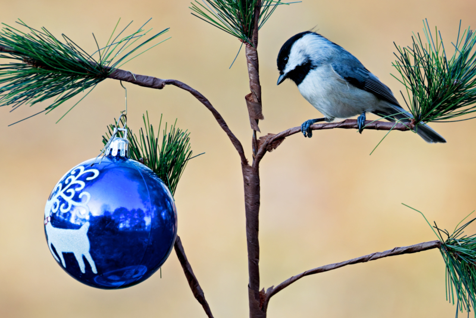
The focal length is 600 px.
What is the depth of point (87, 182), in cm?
27.5
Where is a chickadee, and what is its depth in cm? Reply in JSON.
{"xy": [339, 83], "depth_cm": 36.7}
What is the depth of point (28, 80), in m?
0.287
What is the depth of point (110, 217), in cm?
27.0
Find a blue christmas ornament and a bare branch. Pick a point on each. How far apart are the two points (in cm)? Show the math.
Blue christmas ornament: pixel (110, 221), depth ≈ 27.0 cm
Bare branch: pixel (350, 262), depth ≈ 31.4 cm
Difference in the image plane ≈ 11.9 cm
Depth difference = 31.4 - 27.0 = 4.4 cm
Straight-line distance = √(difference in the image plane² + depth difference²) = √(11.9² + 4.4²) = 12.7 cm
